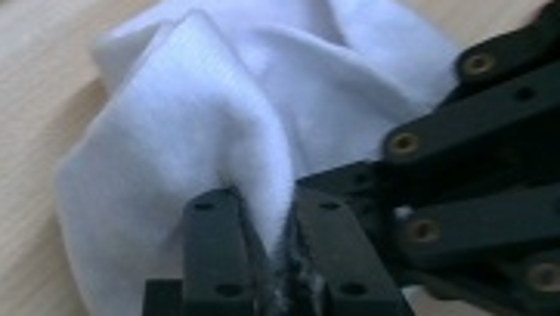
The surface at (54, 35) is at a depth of 0.155 metres.
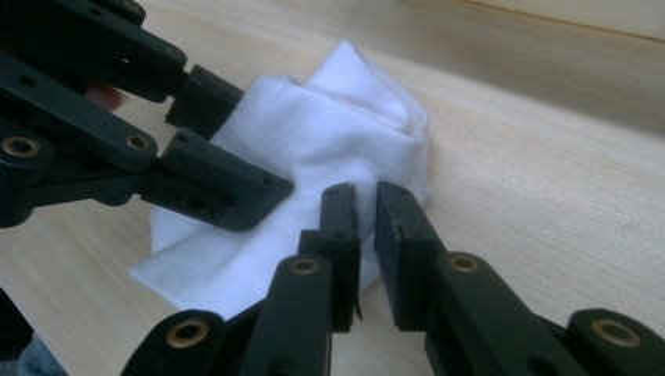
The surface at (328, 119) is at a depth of 0.092 metres.
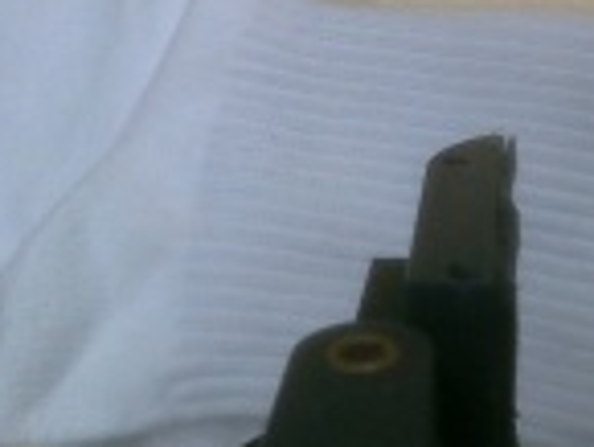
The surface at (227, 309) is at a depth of 0.167 metres.
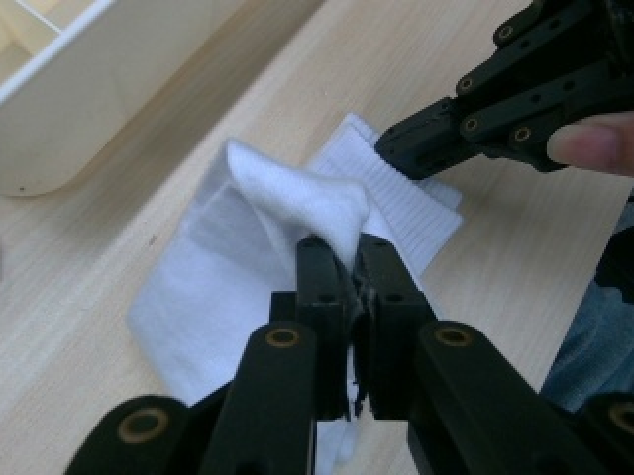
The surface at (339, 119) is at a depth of 0.216 metres.
